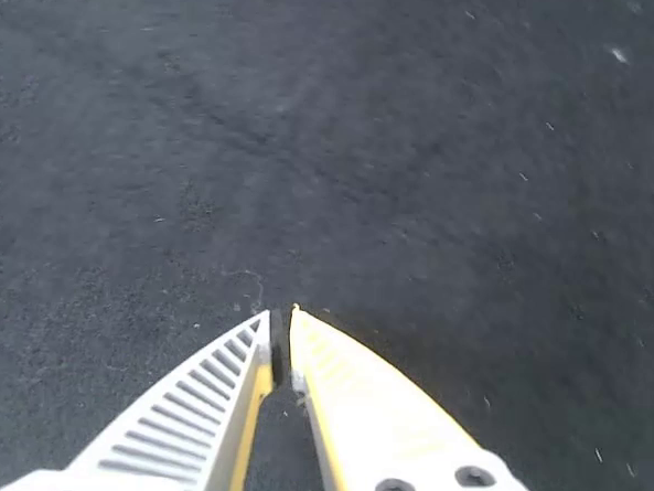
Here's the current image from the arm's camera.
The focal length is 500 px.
Question: Kindly provide the distance between the surface at [65, 414] and the surface at [631, 418]. Tell me briefly.
Answer: Between the surface at [65, 414] and the surface at [631, 418], the distance is 19.2 cm.

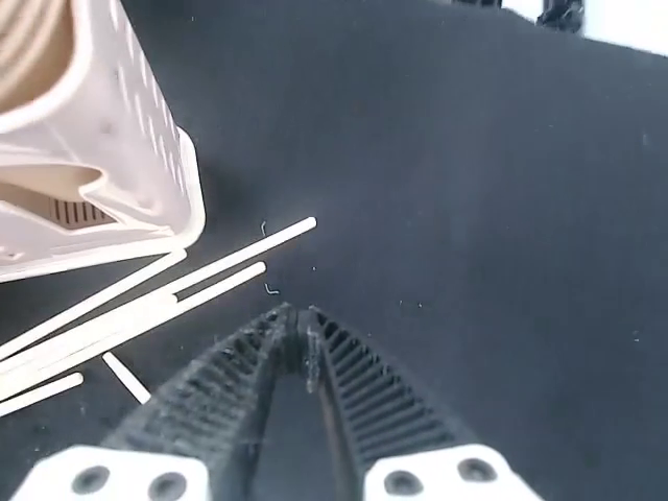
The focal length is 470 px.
Question: Kindly provide the distance between the surface at [530, 66] and the surface at [570, 58]. Tell me briefly.
Answer: Between the surface at [530, 66] and the surface at [570, 58], the distance is 2.7 cm.

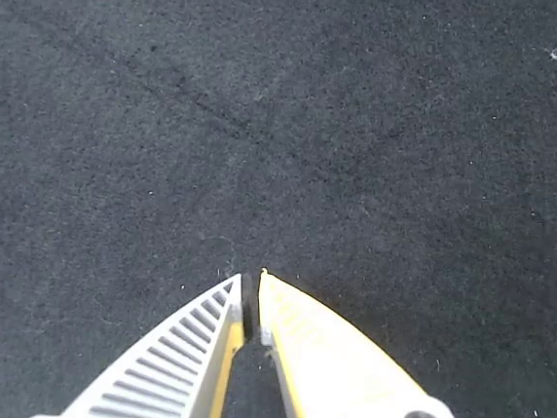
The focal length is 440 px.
Question: Kindly provide the distance between the surface at [430, 136] and the surface at [376, 36]. Tell me briefly.
Answer: Between the surface at [430, 136] and the surface at [376, 36], the distance is 5.4 cm.

